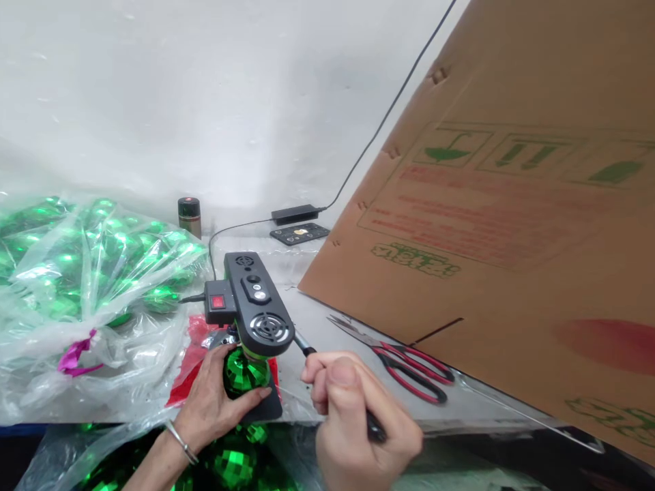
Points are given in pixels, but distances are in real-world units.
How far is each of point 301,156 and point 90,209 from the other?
597 millimetres

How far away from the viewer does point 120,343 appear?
23.4 centimetres

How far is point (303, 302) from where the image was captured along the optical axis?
53.0 centimetres

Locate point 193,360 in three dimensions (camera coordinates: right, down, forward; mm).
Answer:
(-202, 254, 298)

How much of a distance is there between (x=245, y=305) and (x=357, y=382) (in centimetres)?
10.9

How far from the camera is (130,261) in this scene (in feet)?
0.944

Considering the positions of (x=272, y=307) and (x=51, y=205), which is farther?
(x=51, y=205)

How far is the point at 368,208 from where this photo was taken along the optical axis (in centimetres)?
40.3

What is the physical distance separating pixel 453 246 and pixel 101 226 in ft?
2.001

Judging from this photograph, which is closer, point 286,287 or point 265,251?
point 265,251

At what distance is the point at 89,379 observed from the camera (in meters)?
0.169

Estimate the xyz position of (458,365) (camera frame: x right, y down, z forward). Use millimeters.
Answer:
(215, 289, 535)

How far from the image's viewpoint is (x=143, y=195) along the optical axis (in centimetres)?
49.8

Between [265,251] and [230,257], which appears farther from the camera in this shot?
[265,251]

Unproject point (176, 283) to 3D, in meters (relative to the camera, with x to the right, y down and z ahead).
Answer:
(-0.240, 0.089, 0.299)

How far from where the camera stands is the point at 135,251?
0.301m

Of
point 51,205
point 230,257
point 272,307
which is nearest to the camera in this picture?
point 272,307

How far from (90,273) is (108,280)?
0.032m

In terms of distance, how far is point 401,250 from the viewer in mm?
428

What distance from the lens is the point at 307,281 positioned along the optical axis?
52.2cm

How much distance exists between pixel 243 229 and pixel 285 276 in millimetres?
196

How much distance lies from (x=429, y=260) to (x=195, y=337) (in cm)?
42.5

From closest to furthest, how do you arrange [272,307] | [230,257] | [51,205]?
1. [272,307]
2. [230,257]
3. [51,205]
